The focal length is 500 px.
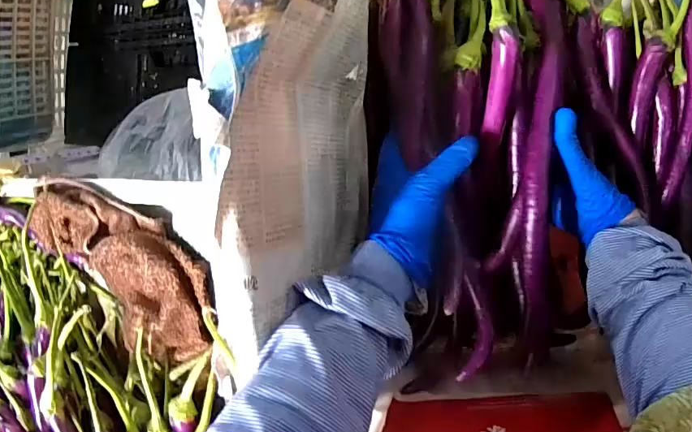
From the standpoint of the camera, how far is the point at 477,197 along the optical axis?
443 mm

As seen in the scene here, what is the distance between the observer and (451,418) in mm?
446

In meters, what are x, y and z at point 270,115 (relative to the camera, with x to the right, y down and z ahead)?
(-0.052, -0.068, 0.330)

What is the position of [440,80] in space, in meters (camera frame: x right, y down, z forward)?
(0.087, -0.131, 0.461)

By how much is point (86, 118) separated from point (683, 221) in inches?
40.05

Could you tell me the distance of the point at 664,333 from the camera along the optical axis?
31.6 centimetres

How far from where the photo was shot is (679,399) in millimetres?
259

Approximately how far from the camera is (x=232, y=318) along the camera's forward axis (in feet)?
1.12

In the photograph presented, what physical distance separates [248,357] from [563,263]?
386mm

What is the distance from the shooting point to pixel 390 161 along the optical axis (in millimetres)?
437

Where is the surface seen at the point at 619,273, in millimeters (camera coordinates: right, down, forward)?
(224, 46, 366)

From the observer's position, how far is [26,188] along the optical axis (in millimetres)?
476

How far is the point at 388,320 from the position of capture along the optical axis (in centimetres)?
33.3

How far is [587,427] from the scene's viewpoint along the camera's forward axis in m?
0.40
